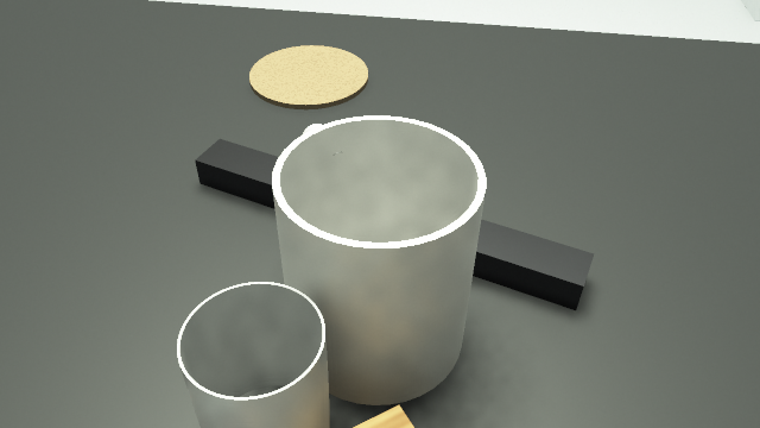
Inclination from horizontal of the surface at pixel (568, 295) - 90 deg
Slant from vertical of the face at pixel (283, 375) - 2 deg
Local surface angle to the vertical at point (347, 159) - 0 deg
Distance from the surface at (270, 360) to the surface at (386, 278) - 75 mm
